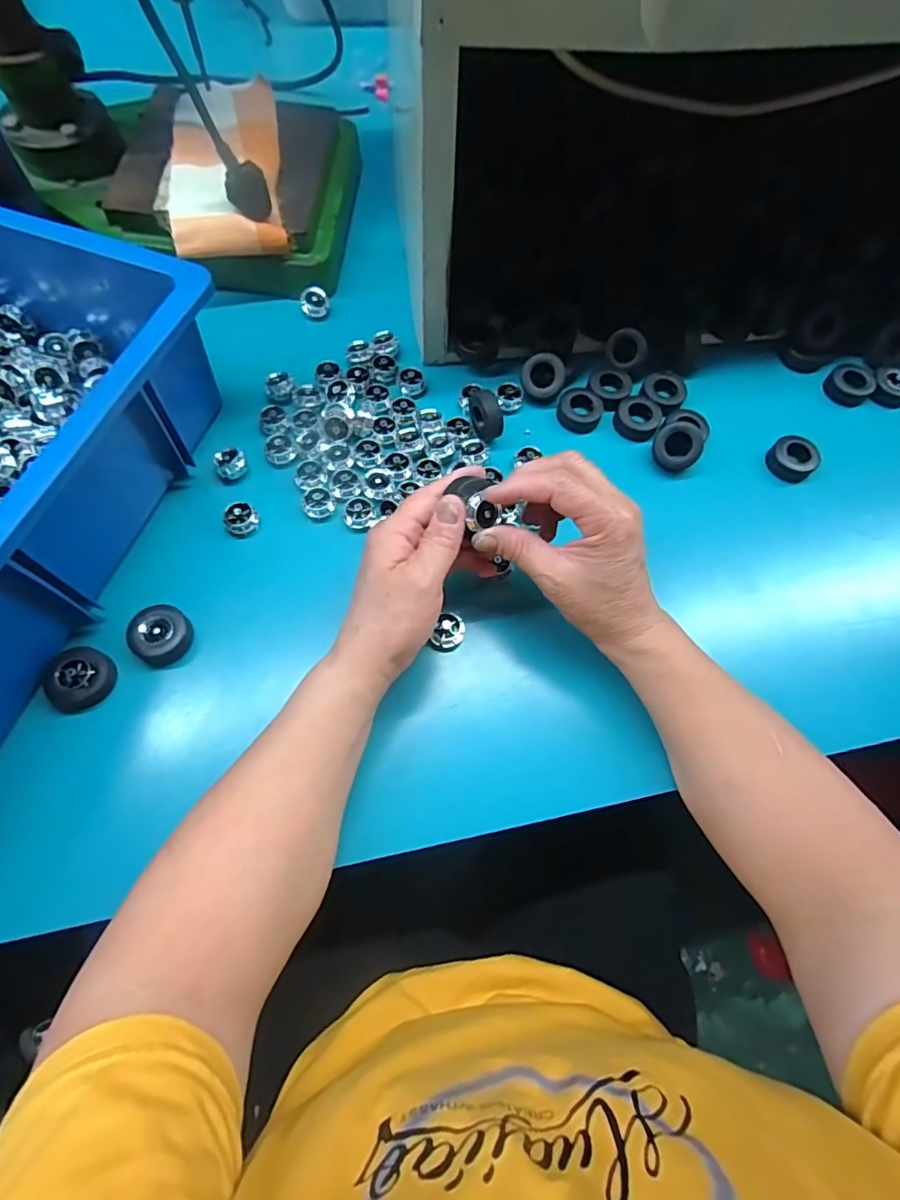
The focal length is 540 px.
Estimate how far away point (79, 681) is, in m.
0.34
